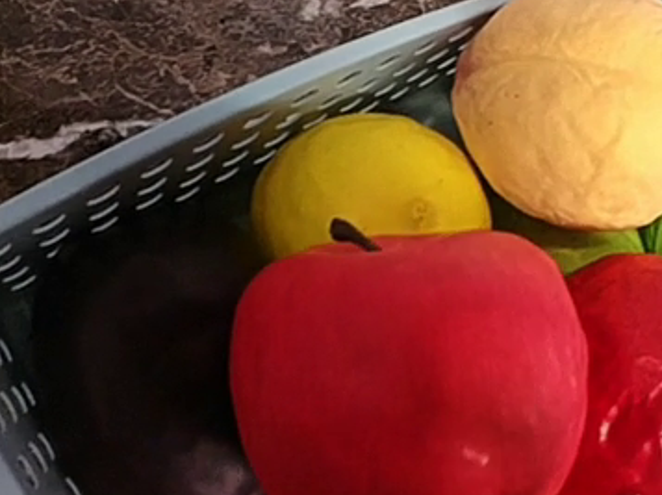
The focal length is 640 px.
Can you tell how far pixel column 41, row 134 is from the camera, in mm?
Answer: 207 mm
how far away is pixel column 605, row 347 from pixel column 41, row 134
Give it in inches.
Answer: 7.5 in
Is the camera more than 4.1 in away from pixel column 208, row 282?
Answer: yes
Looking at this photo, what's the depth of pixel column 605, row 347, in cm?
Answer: 13.7 cm
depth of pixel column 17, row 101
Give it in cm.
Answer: 20.5 cm
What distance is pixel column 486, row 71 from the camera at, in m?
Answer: 0.168 m
